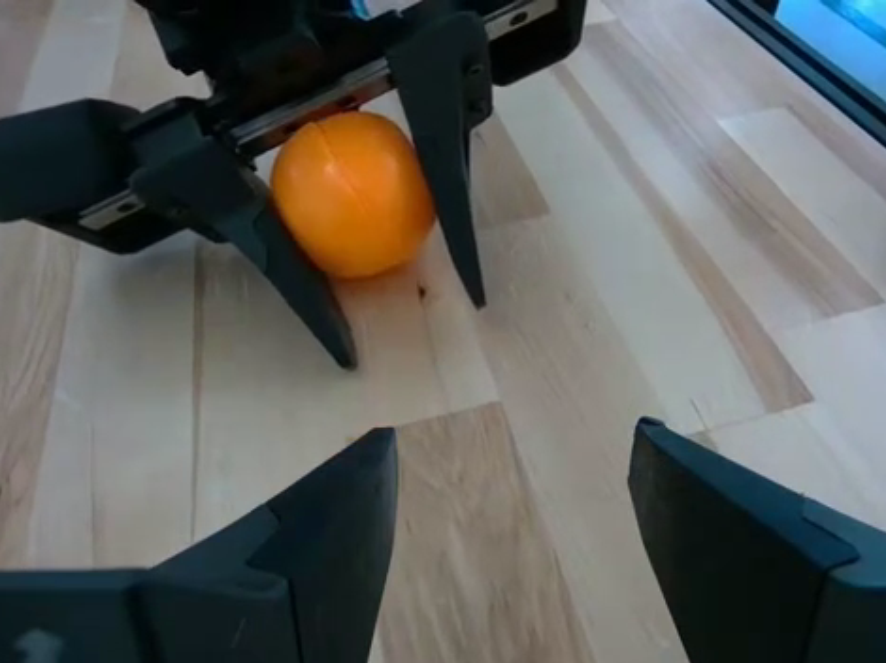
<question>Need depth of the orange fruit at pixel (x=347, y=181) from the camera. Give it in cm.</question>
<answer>17.5</answer>
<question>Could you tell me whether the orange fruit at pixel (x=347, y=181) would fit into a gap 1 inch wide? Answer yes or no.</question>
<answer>No</answer>
